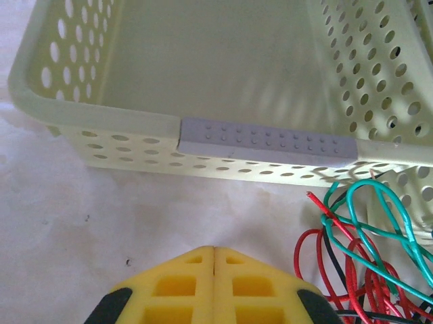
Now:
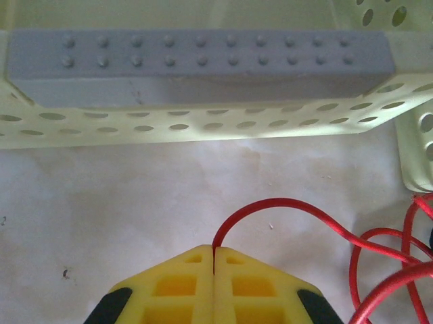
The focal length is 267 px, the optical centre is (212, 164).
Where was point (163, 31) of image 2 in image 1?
[251, 126]
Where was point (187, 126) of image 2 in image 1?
[227, 168]
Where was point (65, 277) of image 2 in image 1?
[128, 264]
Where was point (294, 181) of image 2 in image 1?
[292, 217]
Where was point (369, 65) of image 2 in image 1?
[346, 154]
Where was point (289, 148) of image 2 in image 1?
[290, 193]
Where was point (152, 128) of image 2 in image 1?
[205, 167]
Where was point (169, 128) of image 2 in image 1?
[216, 168]
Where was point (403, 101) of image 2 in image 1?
[367, 171]
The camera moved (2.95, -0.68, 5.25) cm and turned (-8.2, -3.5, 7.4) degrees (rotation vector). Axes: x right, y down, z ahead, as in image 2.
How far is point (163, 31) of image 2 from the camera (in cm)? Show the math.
Same point in image 1: (251, 126)
Lens distortion: small
Without the rotation = (251, 126) rotated by (8.2, 3.5, -7.4) degrees = (261, 79)
Shift in x = 261 − 163 = 98 px
Pixels from centre = 261 − 212 = 49 px
Depth = (focal length × move right − pixels from centre × move ahead) / shift = (267 × 2.95 − 49 × 5.25) / 98 = (787.65 − 257.25) / 98 = 530.4 / 98 = 5.4 cm
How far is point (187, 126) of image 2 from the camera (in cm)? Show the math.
Same point in image 1: (227, 168)
Lens distortion: small
Without the rotation = (227, 168) rotated by (8.2, 3.5, -7.4) degrees = (242, 127)
Shift in x = 242 − 187 = 55 px
Pixels from centre = 242 − 212 = 30 px
Depth = (focal length × move right − pixels from centre × move ahead) / shift = (267 × 2.95 − 30 × 5.25) / 55 = (787.65 − 157.5) / 55 = 630.15 / 55 = 11.5 cm
